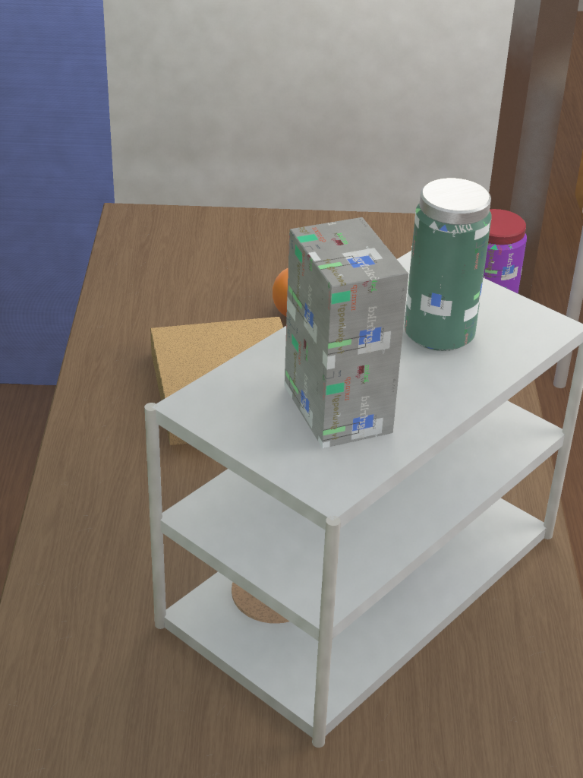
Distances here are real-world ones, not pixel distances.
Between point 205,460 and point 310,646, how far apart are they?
324 mm

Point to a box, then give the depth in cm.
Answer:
[344,330], 106.9 cm

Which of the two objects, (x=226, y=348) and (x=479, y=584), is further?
(x=226, y=348)

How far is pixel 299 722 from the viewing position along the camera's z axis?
1.246 m

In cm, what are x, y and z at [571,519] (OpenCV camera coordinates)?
(55.5, 25.8, 261.5)

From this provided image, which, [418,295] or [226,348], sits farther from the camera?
[226,348]

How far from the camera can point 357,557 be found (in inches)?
48.21

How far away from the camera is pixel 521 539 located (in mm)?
1445

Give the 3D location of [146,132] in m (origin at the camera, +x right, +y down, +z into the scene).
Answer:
(-0.238, -0.421, 2.165)

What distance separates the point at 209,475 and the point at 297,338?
1.414ft

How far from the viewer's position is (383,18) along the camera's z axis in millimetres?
2042

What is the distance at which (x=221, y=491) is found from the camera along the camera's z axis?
1291 millimetres

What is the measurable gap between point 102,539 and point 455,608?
0.392 m

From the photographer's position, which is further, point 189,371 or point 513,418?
point 189,371

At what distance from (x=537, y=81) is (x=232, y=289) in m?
1.321

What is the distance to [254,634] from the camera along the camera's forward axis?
132.2 centimetres

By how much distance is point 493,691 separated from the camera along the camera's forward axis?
1.293 m

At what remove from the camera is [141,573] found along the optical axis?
55.40 inches
